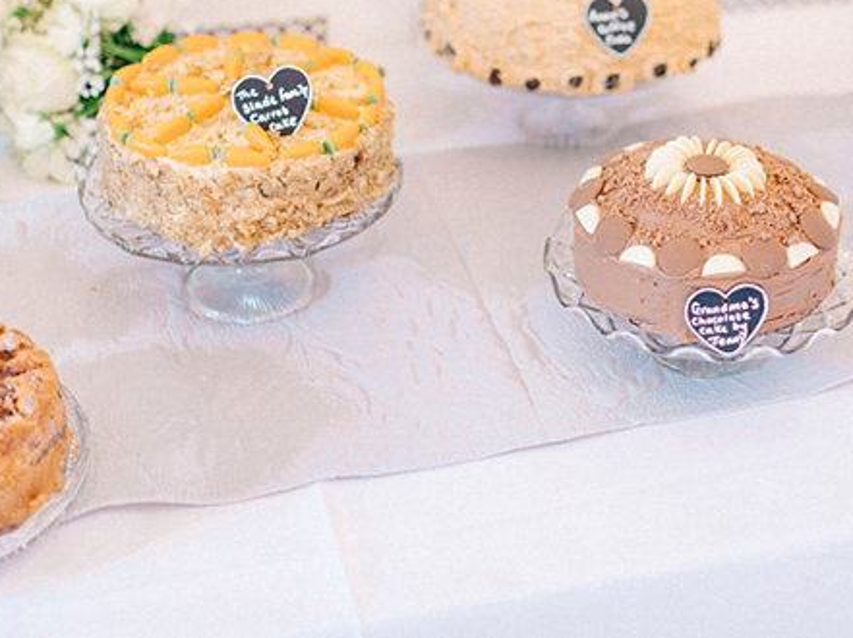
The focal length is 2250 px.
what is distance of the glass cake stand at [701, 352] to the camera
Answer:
1.84 metres
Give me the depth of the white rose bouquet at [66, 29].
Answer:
2.16 metres
